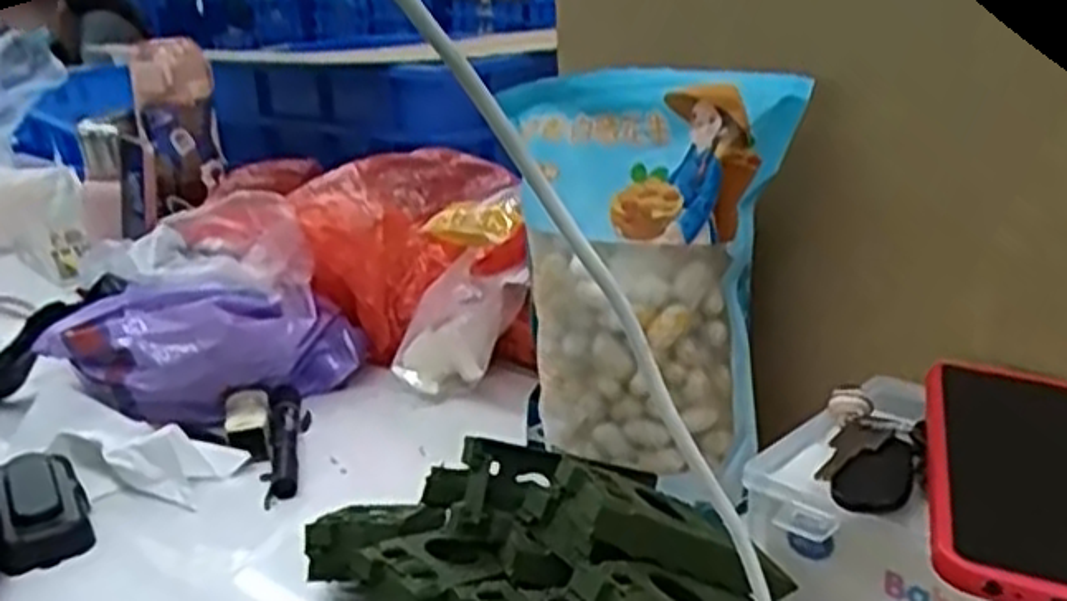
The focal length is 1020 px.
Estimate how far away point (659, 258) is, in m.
0.536
